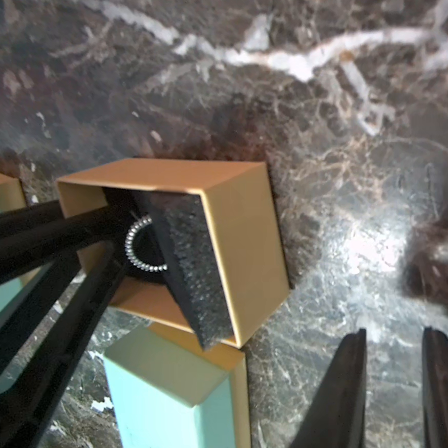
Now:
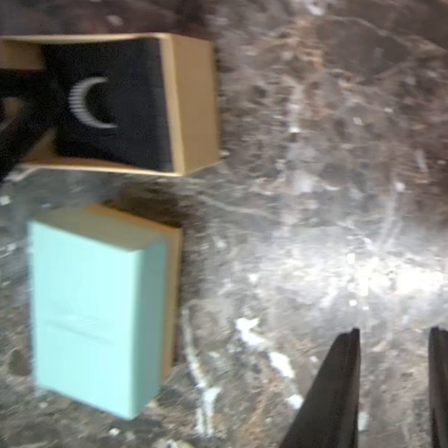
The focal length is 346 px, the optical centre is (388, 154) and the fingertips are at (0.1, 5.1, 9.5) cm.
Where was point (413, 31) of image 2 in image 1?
out of view
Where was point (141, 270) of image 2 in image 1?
[203, 423]
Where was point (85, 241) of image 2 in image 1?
[153, 388]
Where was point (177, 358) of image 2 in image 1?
out of view
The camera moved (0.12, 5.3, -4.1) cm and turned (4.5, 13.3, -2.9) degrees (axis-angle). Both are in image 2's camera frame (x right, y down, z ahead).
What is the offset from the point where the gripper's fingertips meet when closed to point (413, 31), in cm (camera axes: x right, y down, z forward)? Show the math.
Match in image 1: out of view, so can't triangulate
Depth by eye ~ 13.1 cm
Right of the camera ~ 0.9 cm
Down from the camera ~ -4.4 cm
Offset = (right, down, depth) - fingertips = (0.9, -4.4, 13.1) - (0.1, 5.1, 9.5) = (0.8, -9.5, 3.6) cm
Between the fingers? no
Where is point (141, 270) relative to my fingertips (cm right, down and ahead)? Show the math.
Match in image 1: (203, 423)
Lens distortion: small
Without the rotation = (203, 423) rotated by (-4.5, -13.3, 2.9) degrees = (42, 514)
Disparity in y = 514 - 270 = 244 px
Pixels from centre = 514 - 154 = 360 px
Depth = (focal length * move down - pixels from centre * move ahead) / disparity = (346 * 5.3 - 360 * (-4.1)) / 244 = (1833.8 - (-1476)) / 244 = 3309.8 / 244 = 13.6 cm
Right of the camera ~ -9.8 cm
Down from the camera ~ 4.2 cm
Offset = (right, down, depth) - fingertips = (-9.8, 4.2, 13.6) - (0.1, 5.1, 9.5) = (-9.9, -0.9, 4.1) cm
Between the fingers? no
